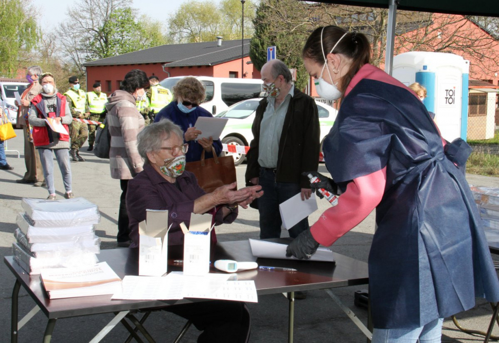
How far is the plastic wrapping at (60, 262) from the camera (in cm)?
231.8
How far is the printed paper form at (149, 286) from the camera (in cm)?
218.4
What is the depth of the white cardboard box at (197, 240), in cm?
230.1
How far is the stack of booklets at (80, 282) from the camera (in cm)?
216.0
